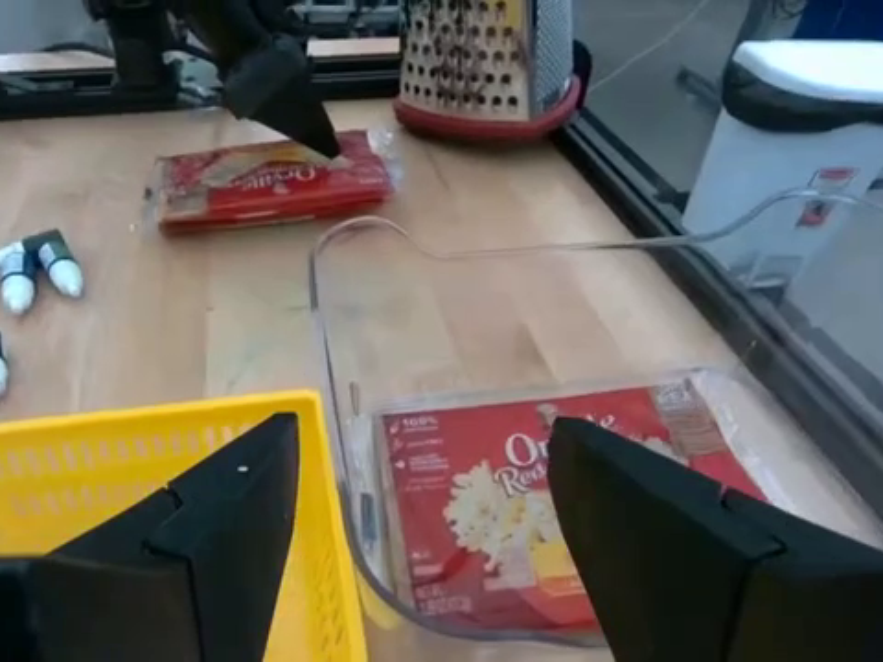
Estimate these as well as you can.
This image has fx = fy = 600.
From where the picture was taken, the popcorn bag at (x=484, y=570) is about 0.225 m away.
From where the picture was taken, the red food packet at (x=252, y=184) is about 0.416 m away.
Pointing the fingers straight at the red food packet at (x=252, y=184) calls for a shift of 0.089 m left and 0.009 m up.
To reach the popcorn bag at (x=484, y=570), the hand has to go right.
